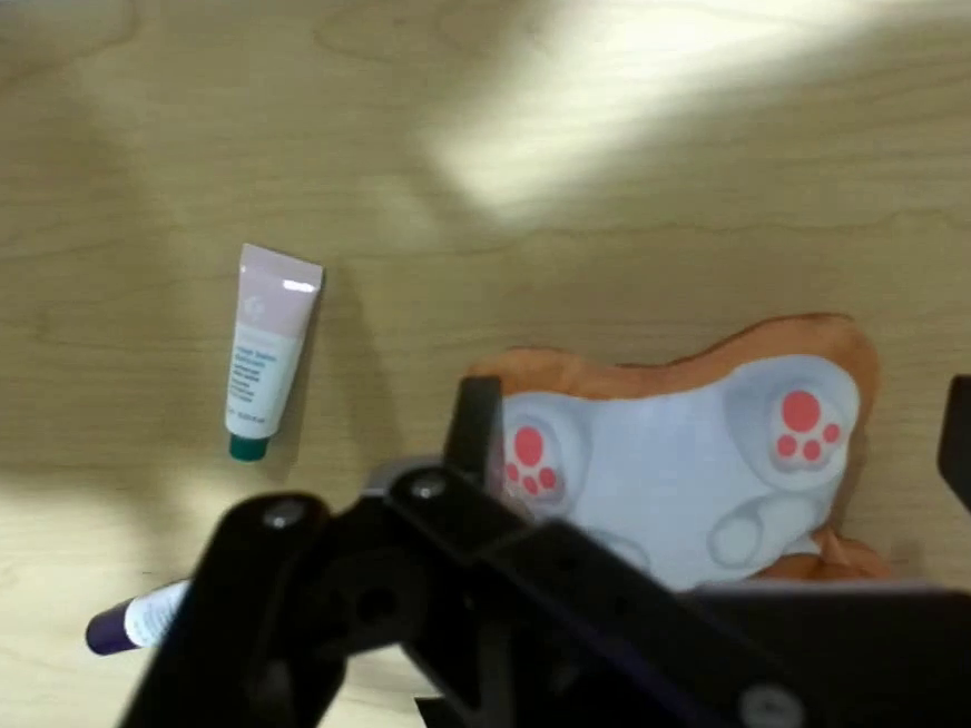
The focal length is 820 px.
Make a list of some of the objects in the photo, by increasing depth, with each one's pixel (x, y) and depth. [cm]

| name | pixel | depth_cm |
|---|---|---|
| small white tube | [277, 294] | 24.4 |
| white tube purple cap | [143, 621] | 29.1 |

